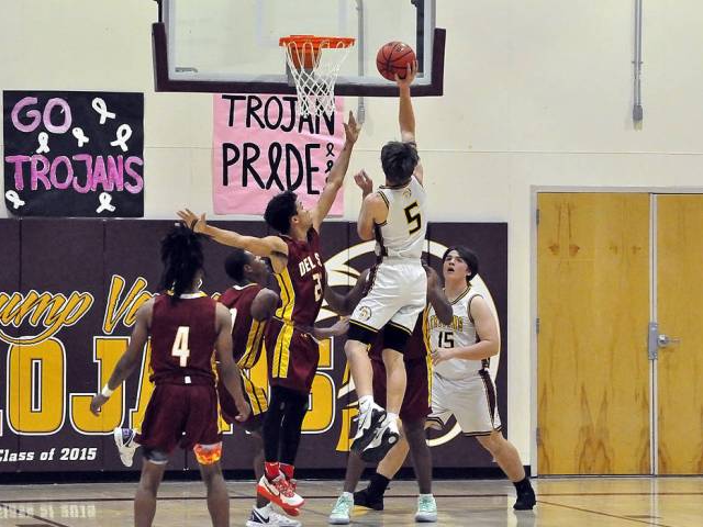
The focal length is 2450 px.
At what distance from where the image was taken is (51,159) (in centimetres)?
2090

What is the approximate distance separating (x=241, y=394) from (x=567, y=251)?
31.3 ft

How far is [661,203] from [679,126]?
0.74 m

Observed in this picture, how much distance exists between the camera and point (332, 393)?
21518 millimetres

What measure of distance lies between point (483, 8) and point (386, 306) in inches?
300

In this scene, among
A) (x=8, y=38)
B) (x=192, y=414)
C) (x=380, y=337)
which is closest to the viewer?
(x=192, y=414)

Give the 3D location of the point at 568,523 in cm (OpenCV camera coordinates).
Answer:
(145, 174, 1644)

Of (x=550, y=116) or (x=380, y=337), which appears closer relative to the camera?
(x=380, y=337)

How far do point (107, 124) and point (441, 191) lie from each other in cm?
309

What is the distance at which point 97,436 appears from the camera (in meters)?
20.9

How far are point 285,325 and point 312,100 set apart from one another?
213 inches

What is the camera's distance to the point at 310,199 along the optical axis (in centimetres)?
2153

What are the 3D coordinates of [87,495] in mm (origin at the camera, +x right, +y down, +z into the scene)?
(-2085, 1834, 19381)

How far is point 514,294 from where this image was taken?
873 inches

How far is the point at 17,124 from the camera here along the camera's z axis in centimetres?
2086

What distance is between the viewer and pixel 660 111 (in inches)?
889

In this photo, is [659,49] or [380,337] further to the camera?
[659,49]

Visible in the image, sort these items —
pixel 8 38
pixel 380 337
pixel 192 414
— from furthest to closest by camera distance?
pixel 8 38
pixel 380 337
pixel 192 414

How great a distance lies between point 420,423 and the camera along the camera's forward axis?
16.4m

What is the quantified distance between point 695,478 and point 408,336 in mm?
7649

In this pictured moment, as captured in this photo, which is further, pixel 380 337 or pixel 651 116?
pixel 651 116

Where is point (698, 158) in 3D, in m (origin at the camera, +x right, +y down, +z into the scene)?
(3.20, -0.97, 22.67)

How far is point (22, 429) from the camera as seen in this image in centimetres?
2074
